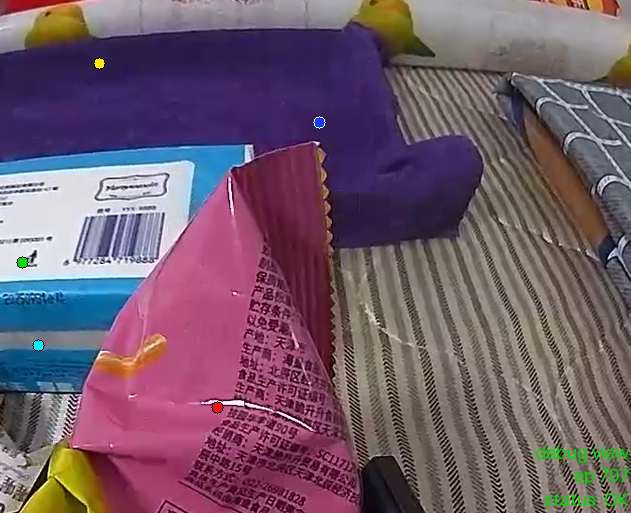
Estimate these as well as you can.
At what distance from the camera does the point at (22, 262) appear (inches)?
Close to 7.1 inches.
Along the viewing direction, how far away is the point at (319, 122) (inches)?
14.1 inches from the camera.
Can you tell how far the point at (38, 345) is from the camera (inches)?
It's about 7.3 inches away.
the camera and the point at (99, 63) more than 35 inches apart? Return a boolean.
false
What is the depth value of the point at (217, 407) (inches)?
3.5 inches.
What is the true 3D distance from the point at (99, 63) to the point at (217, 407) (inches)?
That's roughly 14.9 inches.
